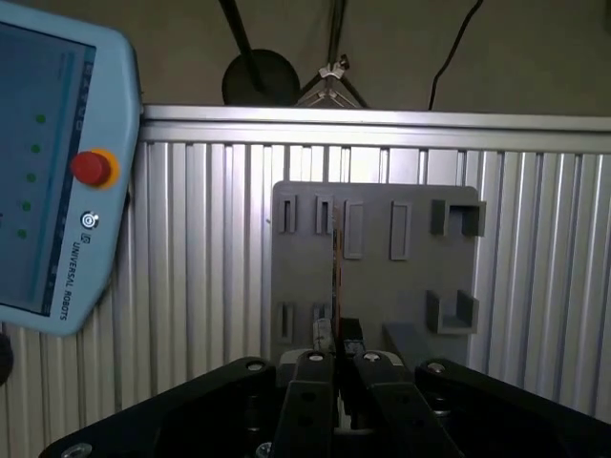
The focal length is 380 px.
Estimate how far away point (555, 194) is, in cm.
38.5
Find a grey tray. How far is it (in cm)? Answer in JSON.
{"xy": [371, 278], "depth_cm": 38.6}
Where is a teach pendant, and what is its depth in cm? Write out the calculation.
Position in the image: (48, 172)
Endpoints: (71, 19), (71, 334)
Apparent size = 334 - 19 = 315 px
True size: about 29.2 cm
Distance from the camera = focal length * true size / apparent size = 380 * 29.2 / 315 = 35.2 cm
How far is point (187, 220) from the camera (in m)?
0.392
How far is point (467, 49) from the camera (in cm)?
114.5
